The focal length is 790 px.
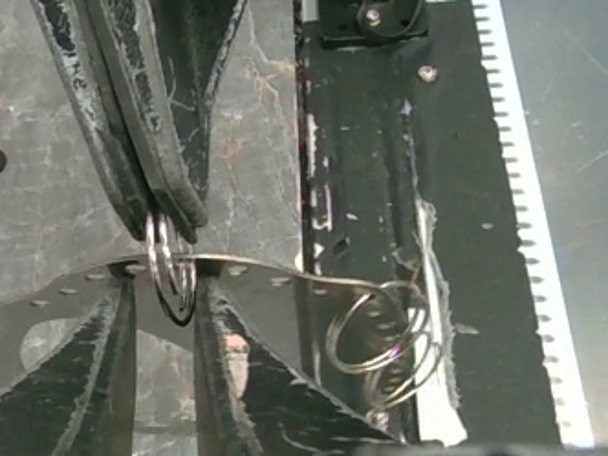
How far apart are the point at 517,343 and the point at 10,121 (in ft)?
1.115

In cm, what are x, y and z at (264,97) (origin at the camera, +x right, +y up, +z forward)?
(-2.7, 8.4, 51.1)

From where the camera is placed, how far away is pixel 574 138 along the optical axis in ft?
1.603

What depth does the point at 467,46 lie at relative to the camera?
520 millimetres

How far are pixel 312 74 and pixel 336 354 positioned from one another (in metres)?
0.188

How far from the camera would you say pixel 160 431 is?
412 millimetres

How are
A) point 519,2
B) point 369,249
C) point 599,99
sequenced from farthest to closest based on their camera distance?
point 519,2, point 599,99, point 369,249

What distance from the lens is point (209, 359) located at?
0.105m

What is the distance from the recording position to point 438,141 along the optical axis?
48.7 cm

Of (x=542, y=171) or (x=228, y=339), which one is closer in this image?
(x=228, y=339)

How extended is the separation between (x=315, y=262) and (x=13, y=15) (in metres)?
0.298

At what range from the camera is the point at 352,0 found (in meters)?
0.532

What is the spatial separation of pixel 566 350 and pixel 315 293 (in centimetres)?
12.8

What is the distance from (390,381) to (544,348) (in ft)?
0.258

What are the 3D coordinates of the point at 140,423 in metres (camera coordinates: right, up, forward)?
(-0.087, -0.103, 0.413)

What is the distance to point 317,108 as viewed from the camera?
1.657 ft

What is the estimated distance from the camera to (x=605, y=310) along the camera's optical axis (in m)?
0.438

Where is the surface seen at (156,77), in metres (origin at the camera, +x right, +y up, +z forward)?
(-0.023, 0.023, 0.120)

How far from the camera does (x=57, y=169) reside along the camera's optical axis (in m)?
0.489

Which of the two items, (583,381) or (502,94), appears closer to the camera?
(583,381)

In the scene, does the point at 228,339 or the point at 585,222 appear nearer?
the point at 228,339

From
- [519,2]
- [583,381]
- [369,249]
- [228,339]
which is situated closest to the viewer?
[228,339]

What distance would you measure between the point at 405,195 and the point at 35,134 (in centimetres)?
23.9
